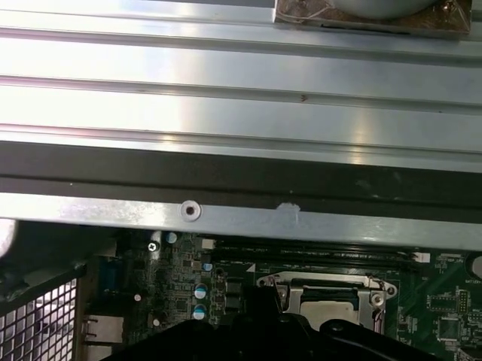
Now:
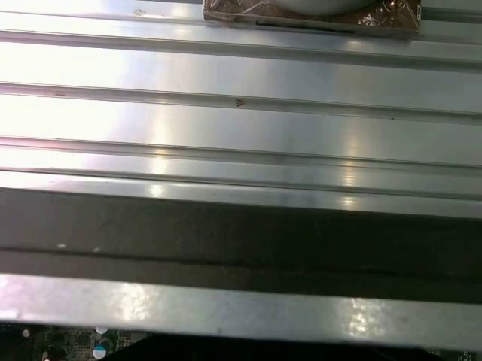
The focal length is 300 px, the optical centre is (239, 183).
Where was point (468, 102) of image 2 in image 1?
out of view
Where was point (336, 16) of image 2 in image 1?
[394, 19]
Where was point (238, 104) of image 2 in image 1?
[302, 100]
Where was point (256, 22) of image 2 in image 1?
[321, 24]
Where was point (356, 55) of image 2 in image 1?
[409, 54]
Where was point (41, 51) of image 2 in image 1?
[126, 51]
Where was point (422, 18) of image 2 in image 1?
[473, 20]
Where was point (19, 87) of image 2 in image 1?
[107, 84]
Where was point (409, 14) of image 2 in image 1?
[460, 17]
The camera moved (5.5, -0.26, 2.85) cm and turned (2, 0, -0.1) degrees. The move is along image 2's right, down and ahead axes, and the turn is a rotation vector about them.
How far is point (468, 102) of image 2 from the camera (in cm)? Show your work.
Match in image 1: out of view, so can't triangulate
Estimated depth ~ 22.3 cm
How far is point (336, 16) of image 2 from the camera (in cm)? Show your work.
Match in image 1: (394, 19)
Lens distortion: small
With the camera's turn undone = (394, 19) rotated by (-2, 0, 0.1) degrees = (391, 33)
Parallax in x = 391 - 336 = 55 px
Pixels from centre = 391 - 239 = 152 px
Depth = (focal length * move right - pixels from centre * move ahead) / parallax = (300 * 5.5 - 152 * 2.85) / 55 = (1650 - 433.2) / 55 = 1216.8 / 55 = 22.1 cm
